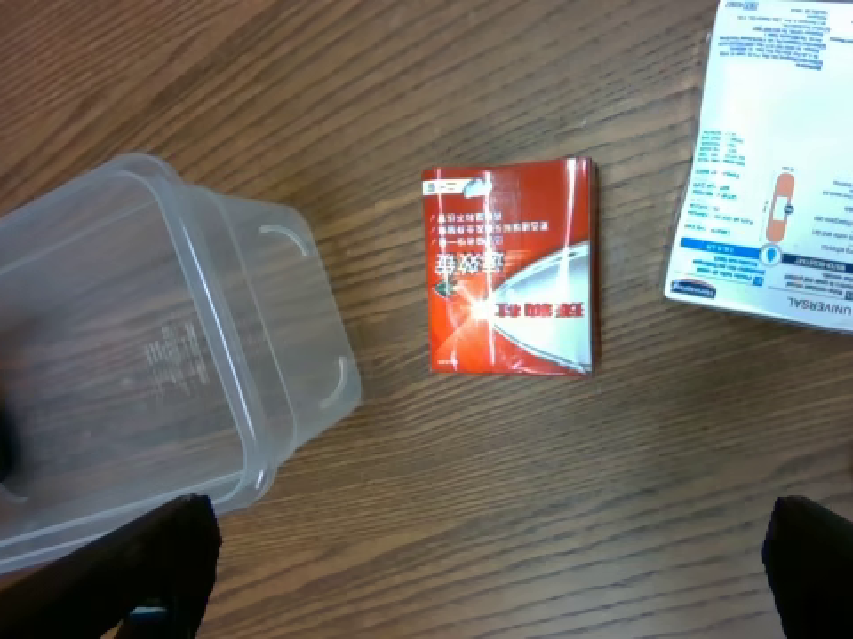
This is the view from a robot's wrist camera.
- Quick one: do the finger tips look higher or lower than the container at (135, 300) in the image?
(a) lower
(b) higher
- a
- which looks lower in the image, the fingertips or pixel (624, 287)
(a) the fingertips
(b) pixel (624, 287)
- a
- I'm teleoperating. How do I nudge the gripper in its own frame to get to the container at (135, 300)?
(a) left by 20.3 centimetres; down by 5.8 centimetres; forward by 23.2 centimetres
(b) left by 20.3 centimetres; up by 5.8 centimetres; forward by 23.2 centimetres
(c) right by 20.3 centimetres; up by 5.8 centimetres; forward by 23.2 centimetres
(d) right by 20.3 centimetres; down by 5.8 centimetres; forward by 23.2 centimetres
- a
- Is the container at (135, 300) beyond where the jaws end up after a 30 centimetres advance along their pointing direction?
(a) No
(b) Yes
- a
